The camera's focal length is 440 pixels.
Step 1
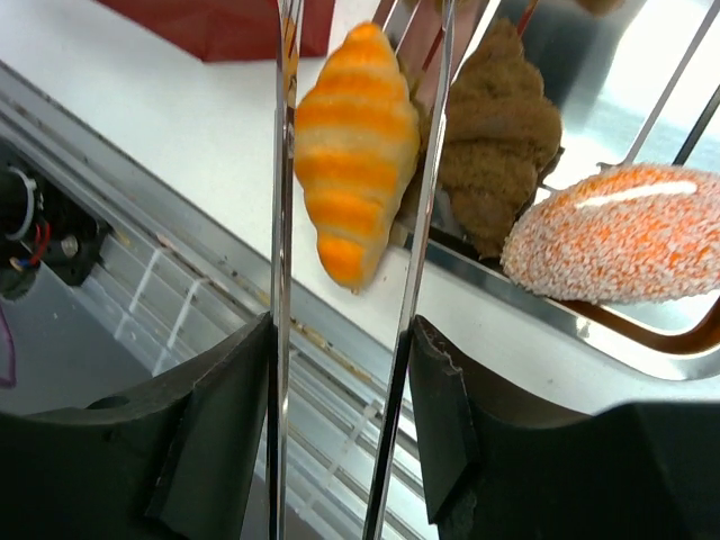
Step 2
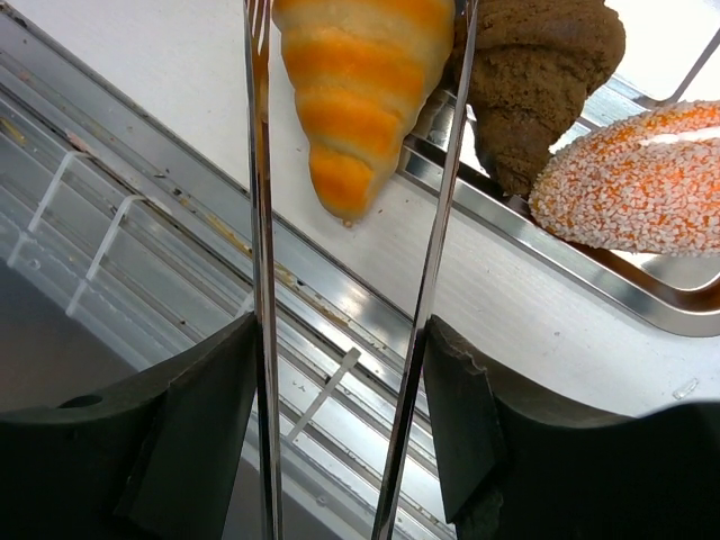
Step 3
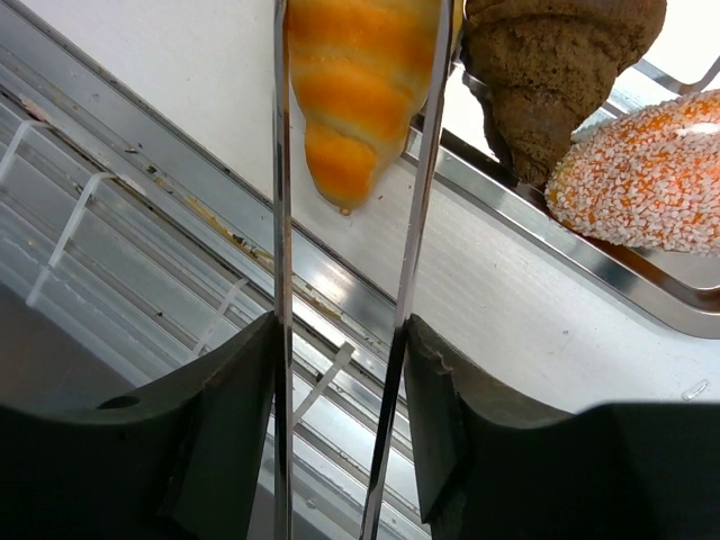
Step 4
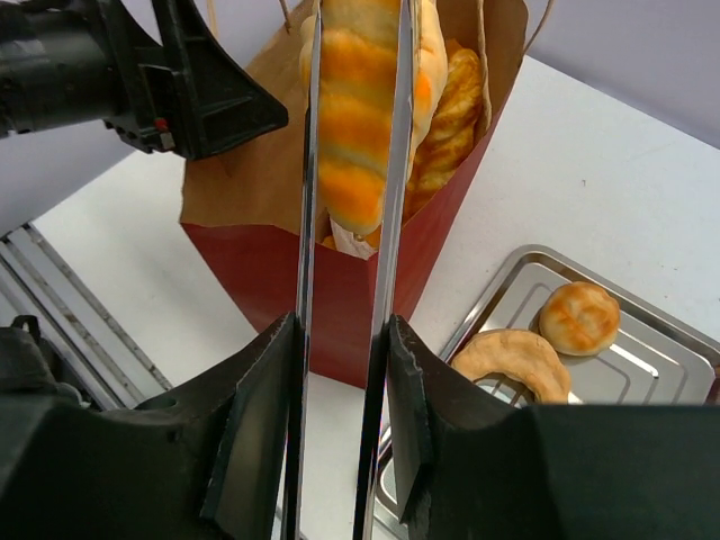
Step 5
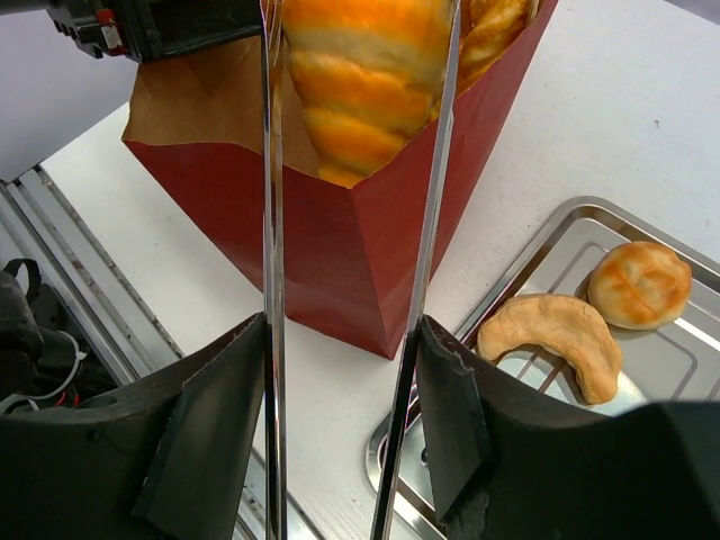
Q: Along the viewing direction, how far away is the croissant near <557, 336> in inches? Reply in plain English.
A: Close to 14.4 in.
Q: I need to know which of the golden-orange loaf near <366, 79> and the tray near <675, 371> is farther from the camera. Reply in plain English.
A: The tray is more distant.
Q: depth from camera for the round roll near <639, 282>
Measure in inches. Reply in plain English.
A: 14.3 in or so.
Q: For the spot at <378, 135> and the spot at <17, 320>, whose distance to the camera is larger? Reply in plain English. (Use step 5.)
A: Probably the spot at <17, 320>.
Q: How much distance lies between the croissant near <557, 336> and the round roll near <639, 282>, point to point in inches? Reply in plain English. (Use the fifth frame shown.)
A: About 3.2 in, straight-line.
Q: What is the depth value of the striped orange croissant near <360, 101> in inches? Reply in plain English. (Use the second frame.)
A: Roughly 7.4 in from the viewpoint.
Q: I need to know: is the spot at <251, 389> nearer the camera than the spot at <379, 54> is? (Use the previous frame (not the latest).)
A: yes
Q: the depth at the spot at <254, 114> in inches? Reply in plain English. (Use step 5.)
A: Maybe 11.8 in.
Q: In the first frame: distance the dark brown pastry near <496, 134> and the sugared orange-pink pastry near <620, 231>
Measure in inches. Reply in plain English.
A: Just about 2.8 in.
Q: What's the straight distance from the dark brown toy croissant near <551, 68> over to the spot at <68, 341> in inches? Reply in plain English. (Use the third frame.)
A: Close to 11.5 in.
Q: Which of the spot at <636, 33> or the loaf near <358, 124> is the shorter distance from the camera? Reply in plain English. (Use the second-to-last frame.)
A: The loaf near <358, 124> is nearer the lens.
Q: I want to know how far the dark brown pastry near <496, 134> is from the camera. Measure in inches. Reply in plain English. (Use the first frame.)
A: Its depth is about 8.2 in.
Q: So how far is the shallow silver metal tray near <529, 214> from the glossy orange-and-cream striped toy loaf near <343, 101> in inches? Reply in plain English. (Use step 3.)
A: That's roughly 3.9 in.
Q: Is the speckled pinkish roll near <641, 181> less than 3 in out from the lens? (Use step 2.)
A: no
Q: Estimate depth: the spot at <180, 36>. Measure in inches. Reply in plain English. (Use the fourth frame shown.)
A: That's 9.0 in.
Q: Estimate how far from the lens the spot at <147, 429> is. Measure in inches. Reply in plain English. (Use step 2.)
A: Looks like 2.8 in.
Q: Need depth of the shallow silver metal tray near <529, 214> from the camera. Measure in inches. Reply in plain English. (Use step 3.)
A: Looks like 8.0 in.
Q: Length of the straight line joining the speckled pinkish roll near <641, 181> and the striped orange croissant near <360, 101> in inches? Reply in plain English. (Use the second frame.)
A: 4.6 in
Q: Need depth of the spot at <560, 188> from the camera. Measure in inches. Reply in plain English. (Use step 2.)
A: Looks like 7.6 in.
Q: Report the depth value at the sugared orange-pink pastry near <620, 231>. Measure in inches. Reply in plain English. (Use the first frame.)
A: About 7.3 in.
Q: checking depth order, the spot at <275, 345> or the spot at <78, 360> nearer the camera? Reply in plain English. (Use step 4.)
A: It looks like the spot at <275, 345> is nearer.
